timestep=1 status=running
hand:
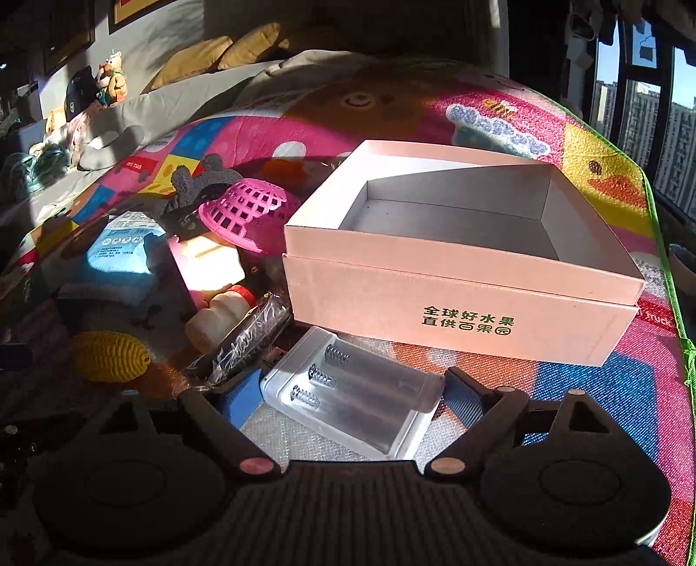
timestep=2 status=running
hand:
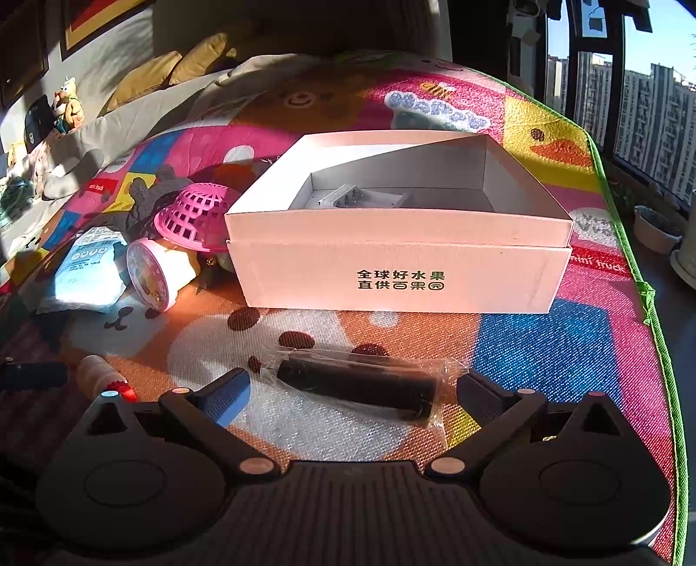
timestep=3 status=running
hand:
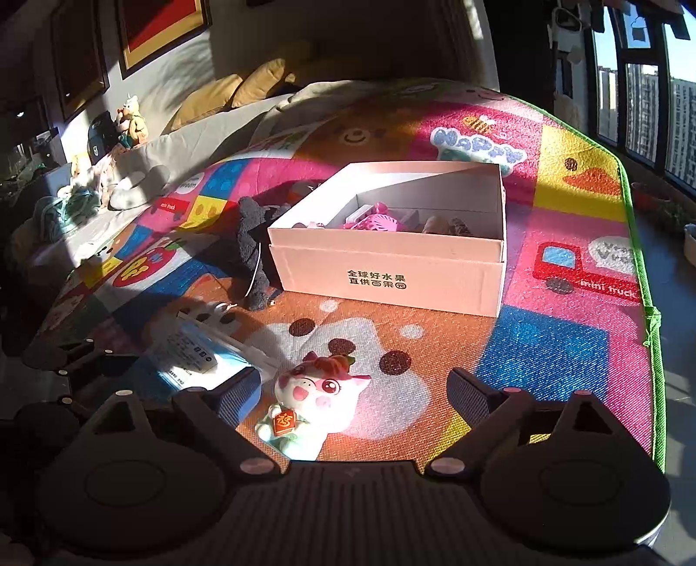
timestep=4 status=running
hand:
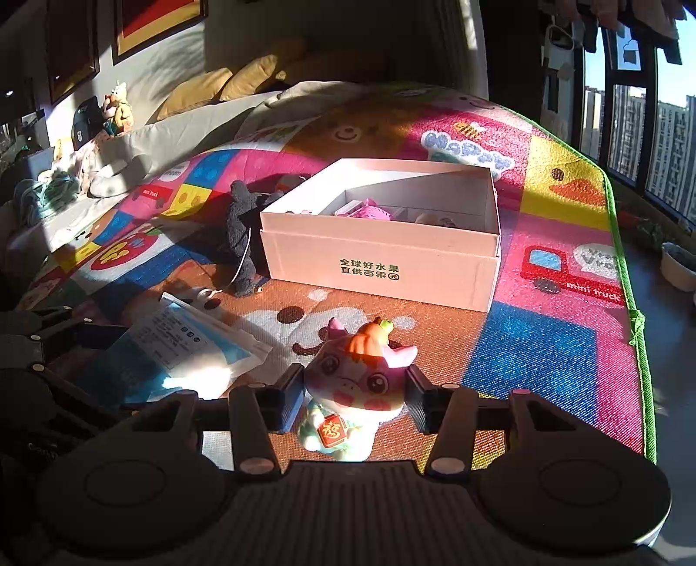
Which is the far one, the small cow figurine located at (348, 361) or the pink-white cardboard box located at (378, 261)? The pink-white cardboard box
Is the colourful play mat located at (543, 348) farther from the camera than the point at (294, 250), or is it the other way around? The point at (294, 250)
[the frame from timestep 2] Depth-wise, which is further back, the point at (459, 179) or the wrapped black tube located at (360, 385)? The point at (459, 179)
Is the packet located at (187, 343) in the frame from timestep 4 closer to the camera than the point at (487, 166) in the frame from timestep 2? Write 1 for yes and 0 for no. 1
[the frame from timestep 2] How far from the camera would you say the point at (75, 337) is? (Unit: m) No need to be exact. ~0.19 m
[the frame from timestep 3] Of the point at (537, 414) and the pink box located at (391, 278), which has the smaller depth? The point at (537, 414)
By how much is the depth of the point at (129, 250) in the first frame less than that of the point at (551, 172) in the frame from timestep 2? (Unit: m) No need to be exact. 0.13 m
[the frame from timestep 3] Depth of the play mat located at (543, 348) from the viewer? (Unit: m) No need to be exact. ~0.20 m
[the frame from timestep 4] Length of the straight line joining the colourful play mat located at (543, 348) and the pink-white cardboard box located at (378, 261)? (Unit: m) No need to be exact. ~0.14 m
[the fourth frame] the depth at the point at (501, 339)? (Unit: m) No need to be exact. ~0.22 m
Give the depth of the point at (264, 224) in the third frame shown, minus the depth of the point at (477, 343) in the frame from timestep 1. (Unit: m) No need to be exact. 0.13 m
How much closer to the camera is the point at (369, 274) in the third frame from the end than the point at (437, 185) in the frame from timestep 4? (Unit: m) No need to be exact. 0.19 m
